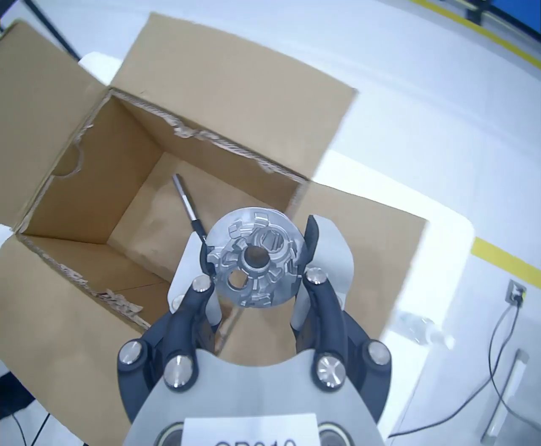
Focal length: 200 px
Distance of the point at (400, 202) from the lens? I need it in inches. About 15.2in from the camera.
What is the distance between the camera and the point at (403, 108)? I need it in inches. It's 43.7in away.
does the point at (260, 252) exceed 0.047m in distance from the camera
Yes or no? Yes
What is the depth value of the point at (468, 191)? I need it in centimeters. I'd estimate 102.1cm.
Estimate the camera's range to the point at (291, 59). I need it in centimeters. The point at (291, 59) sits about 25.0cm away.
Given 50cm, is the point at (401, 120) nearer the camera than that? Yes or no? No
